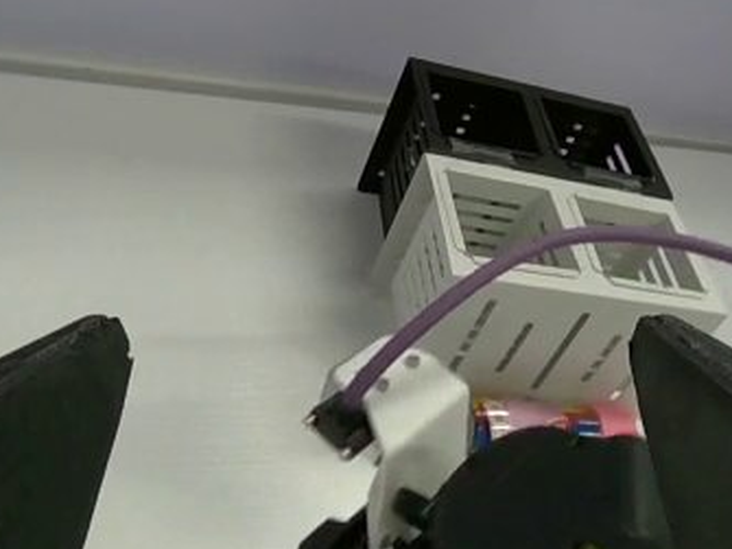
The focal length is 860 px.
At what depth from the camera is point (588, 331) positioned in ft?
1.684

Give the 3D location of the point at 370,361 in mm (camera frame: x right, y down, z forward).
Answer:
(2, 33, 327)

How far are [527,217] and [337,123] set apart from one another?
9.68 inches

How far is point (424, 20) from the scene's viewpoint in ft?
2.543

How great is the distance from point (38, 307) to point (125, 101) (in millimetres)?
221

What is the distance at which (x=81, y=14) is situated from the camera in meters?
0.697

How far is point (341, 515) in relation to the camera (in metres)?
0.495

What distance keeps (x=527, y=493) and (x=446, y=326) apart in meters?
0.247

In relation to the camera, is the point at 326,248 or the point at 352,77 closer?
the point at 326,248

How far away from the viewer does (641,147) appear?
624 mm

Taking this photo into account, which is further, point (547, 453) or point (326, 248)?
point (326, 248)

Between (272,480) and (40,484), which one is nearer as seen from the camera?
(40,484)

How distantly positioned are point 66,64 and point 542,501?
1.975ft

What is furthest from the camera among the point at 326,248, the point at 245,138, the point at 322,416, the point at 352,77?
the point at 352,77

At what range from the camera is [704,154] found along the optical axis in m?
0.920

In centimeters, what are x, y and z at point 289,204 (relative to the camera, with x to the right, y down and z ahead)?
(-5.8, -5.4, 66.0)

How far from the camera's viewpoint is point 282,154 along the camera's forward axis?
0.697 m

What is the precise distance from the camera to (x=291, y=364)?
1.826 ft

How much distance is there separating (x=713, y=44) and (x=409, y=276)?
1.726 feet

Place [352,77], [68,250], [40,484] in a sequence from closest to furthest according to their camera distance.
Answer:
[40,484], [68,250], [352,77]

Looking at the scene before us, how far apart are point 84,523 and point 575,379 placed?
45.1 cm

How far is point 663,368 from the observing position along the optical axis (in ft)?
0.440

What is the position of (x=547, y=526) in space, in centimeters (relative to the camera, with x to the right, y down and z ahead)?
(5.1, 7.1, 24.2)
